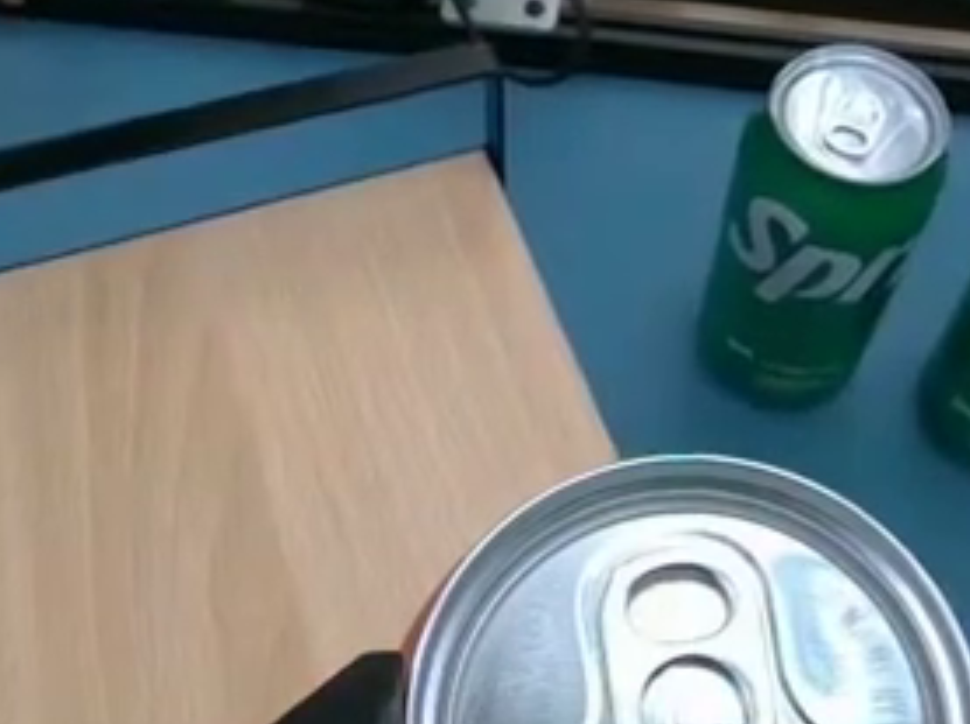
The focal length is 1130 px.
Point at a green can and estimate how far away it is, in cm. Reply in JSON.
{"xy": [842, 148], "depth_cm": 32.6}
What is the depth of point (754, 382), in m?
0.413
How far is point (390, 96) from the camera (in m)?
0.262
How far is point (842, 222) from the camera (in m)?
0.332
